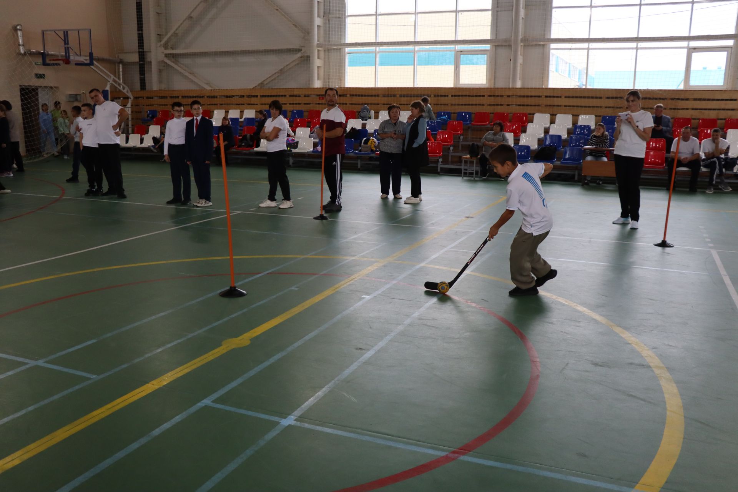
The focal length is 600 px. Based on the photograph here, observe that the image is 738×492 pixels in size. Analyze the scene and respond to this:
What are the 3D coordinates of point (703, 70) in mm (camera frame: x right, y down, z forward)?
(10805, -5679, 19297)

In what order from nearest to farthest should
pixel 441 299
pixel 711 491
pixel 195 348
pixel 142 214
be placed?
pixel 711 491 < pixel 195 348 < pixel 441 299 < pixel 142 214

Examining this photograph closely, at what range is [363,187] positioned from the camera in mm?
13641

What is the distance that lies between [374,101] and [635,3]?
918 centimetres

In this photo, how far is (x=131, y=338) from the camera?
4.46m

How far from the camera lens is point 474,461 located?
9.57 feet

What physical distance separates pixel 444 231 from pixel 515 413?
17.7 feet

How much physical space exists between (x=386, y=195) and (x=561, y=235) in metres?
4.17

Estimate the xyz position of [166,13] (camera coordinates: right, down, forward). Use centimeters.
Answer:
(-851, -977, 2508)

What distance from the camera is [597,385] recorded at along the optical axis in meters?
3.76

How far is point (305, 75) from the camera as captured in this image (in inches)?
907

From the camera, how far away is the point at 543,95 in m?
18.5

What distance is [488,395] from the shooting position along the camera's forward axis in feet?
11.9

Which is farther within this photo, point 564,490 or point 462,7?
point 462,7

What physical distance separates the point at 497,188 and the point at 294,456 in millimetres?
11794

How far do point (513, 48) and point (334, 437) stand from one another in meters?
19.3

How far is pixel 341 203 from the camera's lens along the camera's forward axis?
10977mm

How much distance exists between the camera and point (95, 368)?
3936mm

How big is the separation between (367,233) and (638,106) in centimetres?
438

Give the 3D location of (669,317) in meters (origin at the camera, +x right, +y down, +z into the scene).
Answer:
(2.56, 0.61, 5.08)

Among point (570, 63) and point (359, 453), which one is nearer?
point (359, 453)

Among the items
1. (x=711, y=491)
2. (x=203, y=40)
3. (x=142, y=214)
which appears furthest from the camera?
(x=203, y=40)

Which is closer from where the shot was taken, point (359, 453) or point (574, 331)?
point (359, 453)
